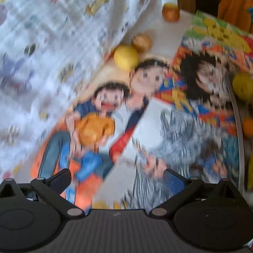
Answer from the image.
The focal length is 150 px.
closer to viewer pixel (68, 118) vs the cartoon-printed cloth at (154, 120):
cartoon-printed cloth at (154, 120)
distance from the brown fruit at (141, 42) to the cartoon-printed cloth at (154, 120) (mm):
205
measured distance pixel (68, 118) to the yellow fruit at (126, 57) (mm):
175
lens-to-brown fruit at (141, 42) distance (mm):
305
